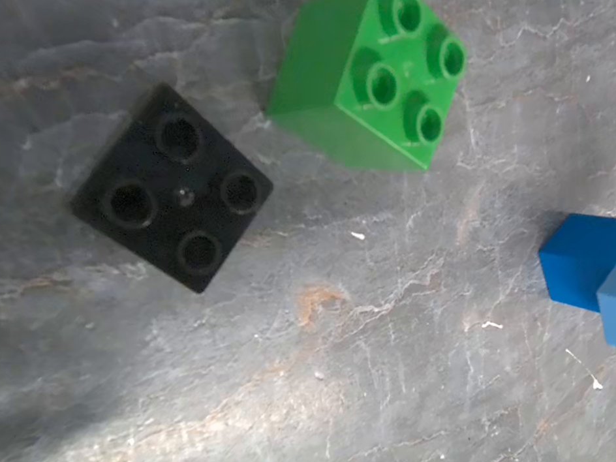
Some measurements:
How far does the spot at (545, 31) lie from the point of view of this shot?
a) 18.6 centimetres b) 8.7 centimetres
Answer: a)
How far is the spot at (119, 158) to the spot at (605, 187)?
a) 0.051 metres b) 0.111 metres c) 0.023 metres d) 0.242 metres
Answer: d)
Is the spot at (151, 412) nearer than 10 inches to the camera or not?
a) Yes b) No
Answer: a)
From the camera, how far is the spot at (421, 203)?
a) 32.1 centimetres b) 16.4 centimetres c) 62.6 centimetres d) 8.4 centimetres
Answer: b)
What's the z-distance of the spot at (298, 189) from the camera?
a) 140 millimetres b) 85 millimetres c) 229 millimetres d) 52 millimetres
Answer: a)
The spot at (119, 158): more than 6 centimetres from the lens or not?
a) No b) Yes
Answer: b)
